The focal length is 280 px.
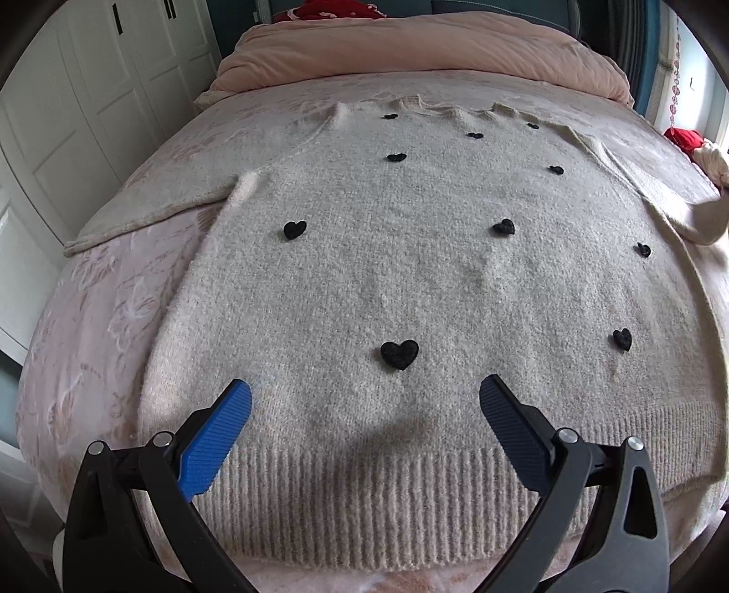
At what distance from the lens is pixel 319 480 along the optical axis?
11.2 centimetres

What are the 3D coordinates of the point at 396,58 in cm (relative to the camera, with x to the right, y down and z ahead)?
(9.7, -67.7, 57.8)

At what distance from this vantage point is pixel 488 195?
0.213 metres

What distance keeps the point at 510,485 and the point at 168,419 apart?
0.618ft

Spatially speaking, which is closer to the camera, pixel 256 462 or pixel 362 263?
pixel 256 462

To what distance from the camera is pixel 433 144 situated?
273 mm

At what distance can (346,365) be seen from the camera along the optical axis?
0.144 metres

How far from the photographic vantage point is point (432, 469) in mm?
109

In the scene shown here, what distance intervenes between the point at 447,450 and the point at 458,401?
0.97 inches

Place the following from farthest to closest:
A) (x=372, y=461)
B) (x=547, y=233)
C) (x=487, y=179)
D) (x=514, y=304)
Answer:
(x=487, y=179) → (x=547, y=233) → (x=514, y=304) → (x=372, y=461)

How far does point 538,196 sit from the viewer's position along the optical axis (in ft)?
0.680

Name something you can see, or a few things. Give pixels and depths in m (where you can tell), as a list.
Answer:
- cream knitted sweater (410,283): 0.169 m
- folded pink duvet (410,49)

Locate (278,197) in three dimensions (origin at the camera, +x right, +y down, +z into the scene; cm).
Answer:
(-7.7, -9.4, 24.2)

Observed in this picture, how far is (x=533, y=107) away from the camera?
0.388 metres

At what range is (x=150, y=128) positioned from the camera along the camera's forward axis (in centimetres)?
91.5

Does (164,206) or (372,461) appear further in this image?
(164,206)

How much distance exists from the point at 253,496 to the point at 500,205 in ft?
0.853

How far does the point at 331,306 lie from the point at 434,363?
0.068m
